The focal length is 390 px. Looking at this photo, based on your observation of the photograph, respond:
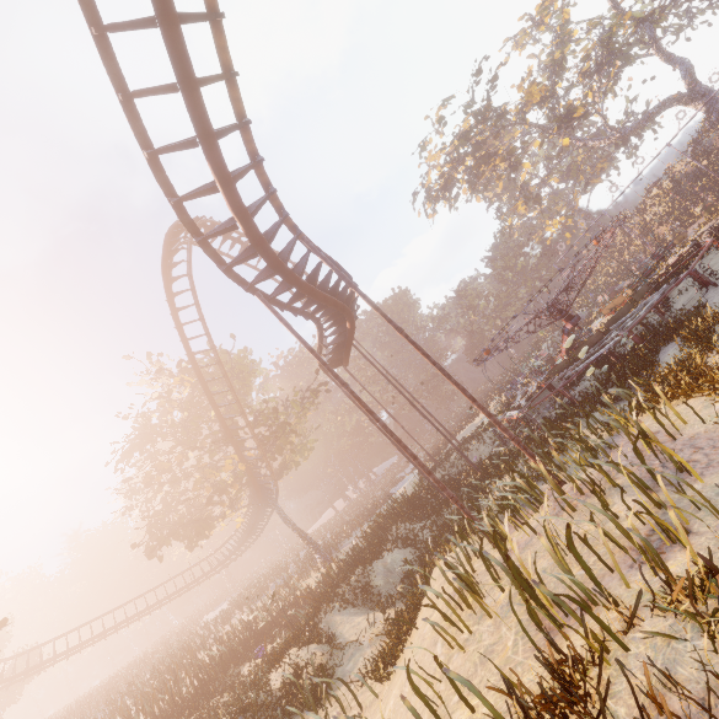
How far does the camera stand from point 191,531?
2657cm

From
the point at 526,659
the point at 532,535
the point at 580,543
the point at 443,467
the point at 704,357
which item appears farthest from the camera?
the point at 443,467

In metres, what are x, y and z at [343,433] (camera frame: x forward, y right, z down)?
(73.80, -3.12, 13.99)

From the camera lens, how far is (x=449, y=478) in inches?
950

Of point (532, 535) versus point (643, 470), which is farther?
point (532, 535)

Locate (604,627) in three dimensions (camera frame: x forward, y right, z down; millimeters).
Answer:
(3516, 2192, 2411)

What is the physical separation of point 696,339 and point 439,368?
23.2 feet

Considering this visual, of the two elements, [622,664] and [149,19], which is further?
[149,19]

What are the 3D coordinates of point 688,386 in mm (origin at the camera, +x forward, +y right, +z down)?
(8545, 7060, 592)

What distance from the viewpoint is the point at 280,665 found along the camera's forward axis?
12.1 metres

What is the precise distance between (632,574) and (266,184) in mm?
10157

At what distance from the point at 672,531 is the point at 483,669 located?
3.10 metres

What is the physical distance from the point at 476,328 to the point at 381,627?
59603 millimetres

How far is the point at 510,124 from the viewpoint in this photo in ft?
142

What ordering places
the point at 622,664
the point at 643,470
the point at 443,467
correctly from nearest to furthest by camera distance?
the point at 622,664 → the point at 643,470 → the point at 443,467

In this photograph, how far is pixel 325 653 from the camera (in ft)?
39.0

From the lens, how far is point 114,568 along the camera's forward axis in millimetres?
76685

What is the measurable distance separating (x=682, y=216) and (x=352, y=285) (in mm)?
40543

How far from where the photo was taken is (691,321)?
40.5 feet

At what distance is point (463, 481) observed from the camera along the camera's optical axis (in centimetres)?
2080

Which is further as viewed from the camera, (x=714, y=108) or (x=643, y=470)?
(x=714, y=108)

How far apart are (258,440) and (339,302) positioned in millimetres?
15068

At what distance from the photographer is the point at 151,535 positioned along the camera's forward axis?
28170 millimetres
